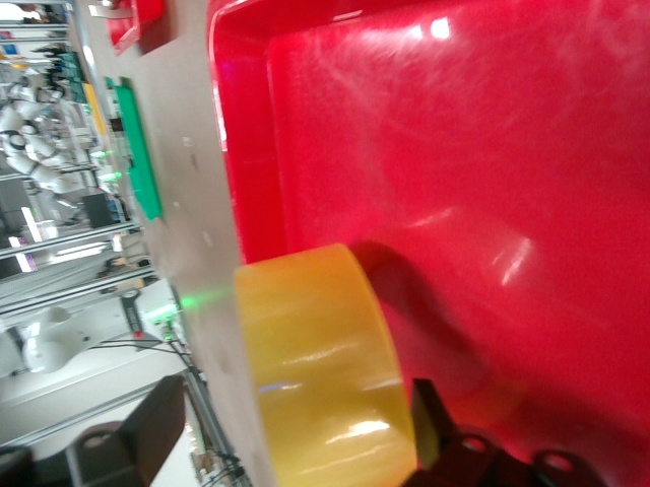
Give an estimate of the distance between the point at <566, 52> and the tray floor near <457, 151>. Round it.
approximately 4 centimeters

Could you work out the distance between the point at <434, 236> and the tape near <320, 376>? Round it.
approximately 7 centimeters

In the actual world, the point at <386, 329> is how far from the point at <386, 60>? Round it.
approximately 10 centimeters

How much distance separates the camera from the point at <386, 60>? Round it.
approximately 14 centimeters

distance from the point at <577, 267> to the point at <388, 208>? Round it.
approximately 8 centimeters

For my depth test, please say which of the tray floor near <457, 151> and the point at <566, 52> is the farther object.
the tray floor near <457, 151>

